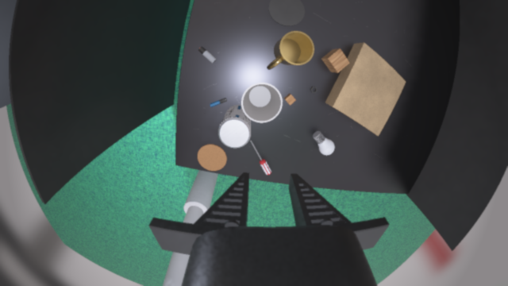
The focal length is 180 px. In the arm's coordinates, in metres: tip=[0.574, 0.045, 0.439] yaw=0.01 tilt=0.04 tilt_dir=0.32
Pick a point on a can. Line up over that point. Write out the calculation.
Can: pixel (235, 128)
Where the gripper would land: (254, 92)
Offset right in the image ≈ -0.040 m
Offset up in the image ≈ -0.054 m
Image right, in the arm's axes = (cos(yaw), sin(yaw)) = (cos(0.01), sin(0.01)) = (1.000, 0.010)
Image up, in the arm's axes = (-sin(yaw), cos(yaw)) = (-0.010, 1.000)
Move = offset right × image right + offset up × image up = -0.040 × (1.000, 0.010) + (-0.054) × (-0.010, 1.000) = (-0.039, -0.054) m
Goal = tip + move = (0.574, 0.045) + (-0.039, -0.054) = (0.535, -0.009) m
Length of the move = √((-0.039)² + (-0.054)²) = 0.067 m
Lined up before the move (within 0.02 m)? 0.067 ≥ 0.02, so no
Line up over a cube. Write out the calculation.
Cube: pixel (290, 98)
Where the gripper would land: (254, 92)
Offset right in the image ≈ 0.087 m
Offset up in the image ≈ -0.010 m
Image right, in the arm's axes = (cos(yaw), sin(yaw)) = (cos(0.01), sin(0.01)) = (1.000, 0.010)
Image up, in the arm's axes = (-sin(yaw), cos(yaw)) = (-0.010, 1.000)
Move = offset right × image right + offset up × image up = 0.087 × (1.000, 0.010) + (-0.010) × (-0.010, 1.000) = (0.087, -0.009) m
Goal = tip + move = (0.574, 0.045) + (0.087, -0.009) = (0.661, 0.036) m
Length of the move = √(0.087² + (-0.009)²) = 0.087 m
Lined up before the move (within 0.02 m)? 0.087 ≥ 0.02, so no
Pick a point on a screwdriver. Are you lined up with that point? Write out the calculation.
Screwdriver: pixel (263, 163)
Where the gripper would land: (254, 92)
Offset right in the image ≈ 0.028 m
Offset up in the image ≈ -0.193 m
Image right, in the arm's axes = (cos(yaw), sin(yaw)) = (cos(0.01), sin(0.01)) = (1.000, 0.010)
Image up, in the arm's axes = (-sin(yaw), cos(yaw)) = (-0.010, 1.000)
Move = offset right × image right + offset up × image up = 0.028 × (1.000, 0.010) + (-0.193) × (-0.010, 1.000) = (0.030, -0.193) m
Goal = tip + move = (0.574, 0.045) + (0.030, -0.193) = (0.604, -0.148) m
Length of the move = √(0.030² + (-0.193)²) = 0.195 m
Lined up (within 0.02 m)? 0.195 ≥ 0.02, so no
